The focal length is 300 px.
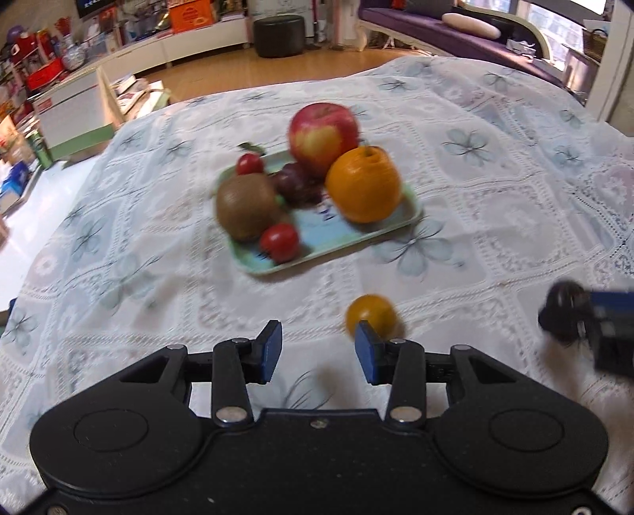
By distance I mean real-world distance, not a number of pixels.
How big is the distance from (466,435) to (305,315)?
18.5cm

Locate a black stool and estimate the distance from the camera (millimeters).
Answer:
(279, 35), 1650 millimeters

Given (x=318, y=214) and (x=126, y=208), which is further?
(x=126, y=208)

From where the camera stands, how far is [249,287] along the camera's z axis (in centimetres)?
24.5

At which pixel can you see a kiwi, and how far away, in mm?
(248, 208), 243 mm

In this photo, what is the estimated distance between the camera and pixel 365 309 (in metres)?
0.20

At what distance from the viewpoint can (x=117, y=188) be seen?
364 mm

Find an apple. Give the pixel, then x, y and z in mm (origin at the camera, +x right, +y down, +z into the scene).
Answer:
(323,132), at (3, -118, 260)

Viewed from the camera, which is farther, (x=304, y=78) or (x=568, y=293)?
(x=304, y=78)

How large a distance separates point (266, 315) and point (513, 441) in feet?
0.67

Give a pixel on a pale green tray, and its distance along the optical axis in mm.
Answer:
[368,237], 261 mm

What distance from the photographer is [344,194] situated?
9.74 inches

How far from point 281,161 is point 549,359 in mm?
339

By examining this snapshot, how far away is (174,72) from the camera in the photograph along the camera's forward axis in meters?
1.84

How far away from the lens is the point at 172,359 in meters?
0.08

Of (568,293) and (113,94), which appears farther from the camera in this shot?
(113,94)

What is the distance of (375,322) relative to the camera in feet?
0.64

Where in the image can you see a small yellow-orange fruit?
[372, 314]

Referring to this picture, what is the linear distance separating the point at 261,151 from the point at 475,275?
27.8 centimetres

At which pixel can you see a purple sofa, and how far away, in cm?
(422, 29), 115.6 cm

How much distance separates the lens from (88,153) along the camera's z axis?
59.3 centimetres

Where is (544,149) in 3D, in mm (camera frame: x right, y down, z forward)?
(387, -188, 376)

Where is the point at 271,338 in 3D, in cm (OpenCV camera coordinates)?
(-2.1, 3.4, 12.2)
